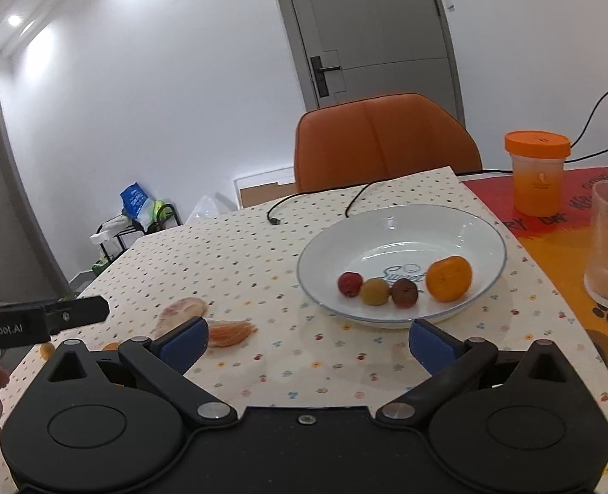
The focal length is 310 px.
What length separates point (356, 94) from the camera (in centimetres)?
158.7

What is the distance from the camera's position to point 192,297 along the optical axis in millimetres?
364

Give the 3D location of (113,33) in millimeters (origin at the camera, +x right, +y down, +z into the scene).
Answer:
(-1290, -1439, 1460)

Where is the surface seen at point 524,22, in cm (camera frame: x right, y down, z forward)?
(76.0, -77.9, 66.7)

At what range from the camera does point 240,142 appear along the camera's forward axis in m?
1.794

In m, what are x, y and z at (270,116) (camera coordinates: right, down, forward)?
(-0.192, -0.755, 1.704)

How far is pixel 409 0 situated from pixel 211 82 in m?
1.253

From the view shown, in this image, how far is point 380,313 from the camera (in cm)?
27.7

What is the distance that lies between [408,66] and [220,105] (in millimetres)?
1114

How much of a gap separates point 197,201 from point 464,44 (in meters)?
1.870

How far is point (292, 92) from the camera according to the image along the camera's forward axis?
162.9 centimetres

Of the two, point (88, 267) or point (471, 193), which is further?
point (88, 267)

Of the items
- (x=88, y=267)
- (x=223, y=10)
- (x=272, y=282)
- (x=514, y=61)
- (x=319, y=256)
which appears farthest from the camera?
(x=88, y=267)

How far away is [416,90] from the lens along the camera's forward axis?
153.2 cm

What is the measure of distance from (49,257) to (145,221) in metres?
1.293

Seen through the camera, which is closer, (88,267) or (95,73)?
(95,73)

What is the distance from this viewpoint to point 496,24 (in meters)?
0.850

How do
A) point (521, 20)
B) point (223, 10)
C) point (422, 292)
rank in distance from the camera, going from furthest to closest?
point (223, 10) → point (521, 20) → point (422, 292)

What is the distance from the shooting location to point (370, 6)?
1330 millimetres

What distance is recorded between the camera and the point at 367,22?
138.1 cm

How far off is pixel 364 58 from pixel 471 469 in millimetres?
1825

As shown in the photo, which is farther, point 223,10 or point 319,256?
point 223,10

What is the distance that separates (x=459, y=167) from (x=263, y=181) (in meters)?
1.322
